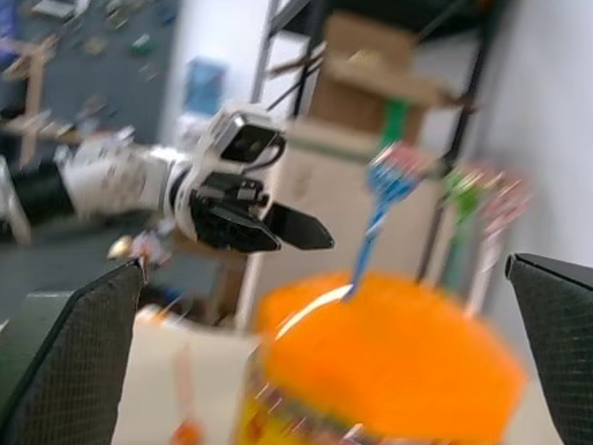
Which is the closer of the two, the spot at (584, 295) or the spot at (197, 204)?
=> The spot at (584, 295)
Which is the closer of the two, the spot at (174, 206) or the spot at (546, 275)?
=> The spot at (546, 275)
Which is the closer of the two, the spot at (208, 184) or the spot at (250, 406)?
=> The spot at (250, 406)
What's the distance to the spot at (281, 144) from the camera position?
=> Roughly 470 mm
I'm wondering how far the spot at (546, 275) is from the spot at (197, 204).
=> Roughly 400 mm
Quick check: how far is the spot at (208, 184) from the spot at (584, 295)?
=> Roughly 411 mm
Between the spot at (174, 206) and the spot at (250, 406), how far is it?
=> Roughly 246 mm
